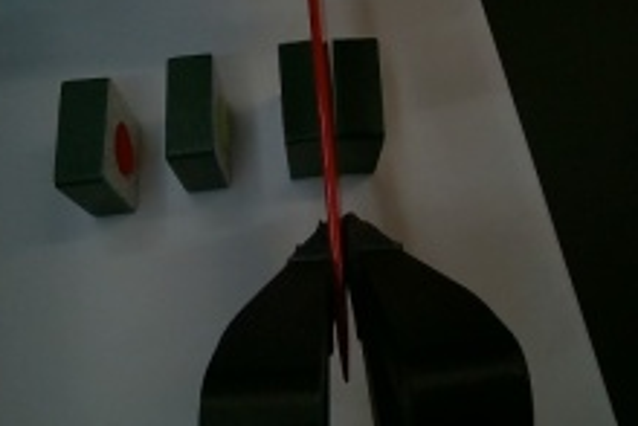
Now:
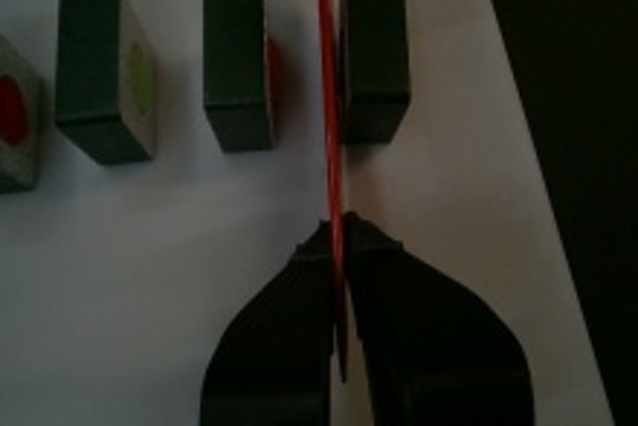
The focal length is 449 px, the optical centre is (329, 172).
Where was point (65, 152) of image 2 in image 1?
[161, 182]
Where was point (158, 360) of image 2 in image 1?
hidden
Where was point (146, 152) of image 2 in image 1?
[225, 181]
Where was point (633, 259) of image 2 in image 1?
[622, 264]
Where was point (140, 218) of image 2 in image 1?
[219, 234]
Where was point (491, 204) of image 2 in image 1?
[502, 220]
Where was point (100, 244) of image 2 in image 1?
[187, 255]
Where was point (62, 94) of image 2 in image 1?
[170, 135]
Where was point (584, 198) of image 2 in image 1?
[579, 214]
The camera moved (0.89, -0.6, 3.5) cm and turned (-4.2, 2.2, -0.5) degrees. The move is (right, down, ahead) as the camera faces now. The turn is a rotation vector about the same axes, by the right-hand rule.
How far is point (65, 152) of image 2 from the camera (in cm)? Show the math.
Match in image 1: (161, 182)
Lens distortion: small
Without the rotation = (161, 182) rotated by (4.2, -2.2, 0.5) degrees = (141, 147)
Parallax in x = 141 - 65 = 76 px
Pixels from centre = 141 - 329 = -188 px
Depth = (focal length * move right - pixels from centre * move ahead) / parallax = (449 * 0.89 - (-188) * 3.5) / 76 = (399.61 - (-658)) / 76 = 1057.61 / 76 = 13.9 cm
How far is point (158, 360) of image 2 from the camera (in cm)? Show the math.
Match in image 1: hidden, so can't triangulate
Estimated depth: about 13.0 cm
